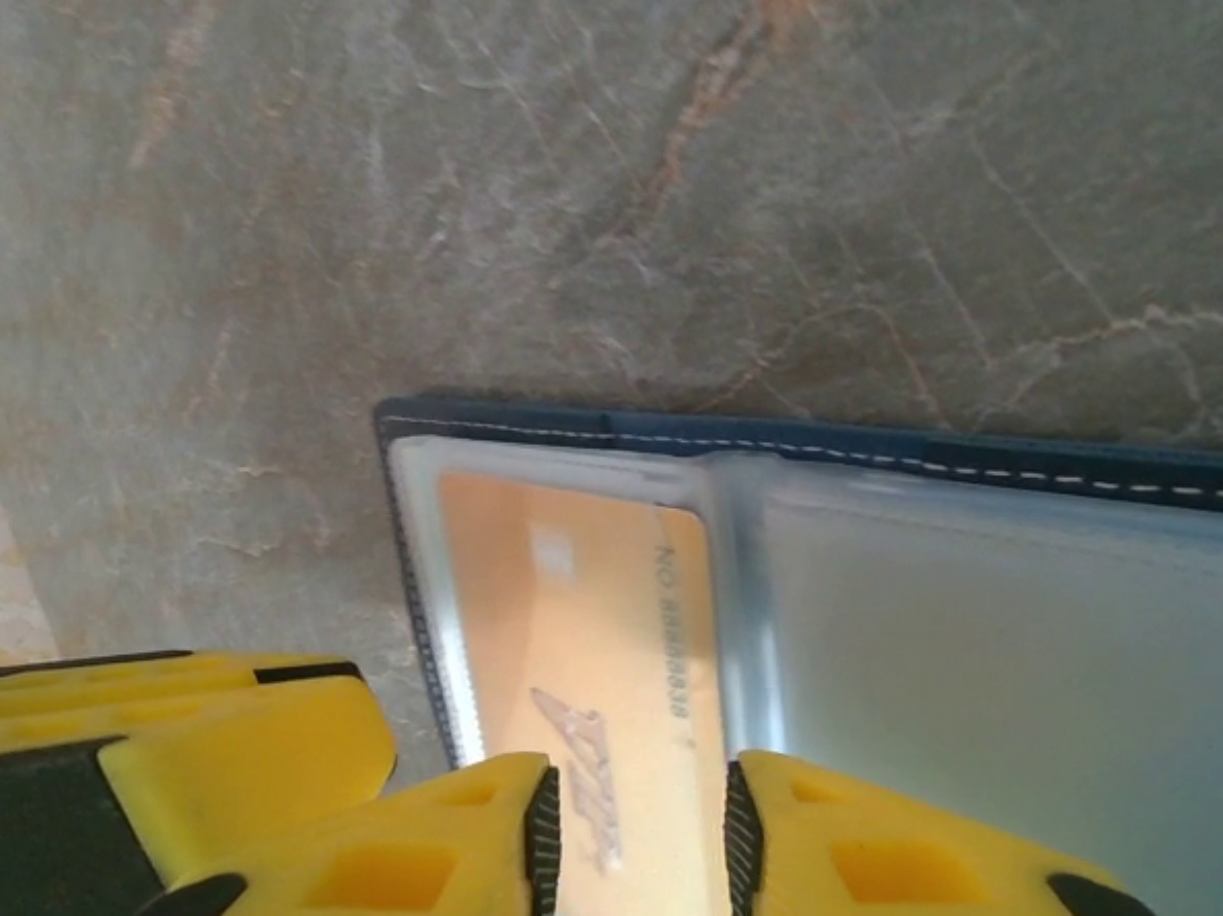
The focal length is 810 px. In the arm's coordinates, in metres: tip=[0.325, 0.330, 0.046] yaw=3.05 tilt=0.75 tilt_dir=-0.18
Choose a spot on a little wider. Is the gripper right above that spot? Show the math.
Little wider: at (633, 799)
Where the gripper would land: (720, 725)
Error right in the image: about -0.015 m
Error up in the image: about -0.021 m
Image right, in the arm's axes = (cos(yaw), sin(yaw)) = (cos(3.05), sin(3.05)) = (-0.996, 0.091)
Image up, in the arm's axes = (-sin(yaw), cos(yaw)) = (-0.091, -0.996)
Move = error right * image right + error up * image up = -0.015 * (-0.996, 0.091) + (-0.021) * (-0.091, -0.996) = (0.017, 0.020) m
New position = tip + move = (0.325, 0.330) + (0.017, 0.020) = (0.342, 0.350) m
Distance to move = sqrt(0.017^2 + 0.020^2) = 0.026 m
Lined up (within 0.02 m)? 0.026 >= 0.02, so no
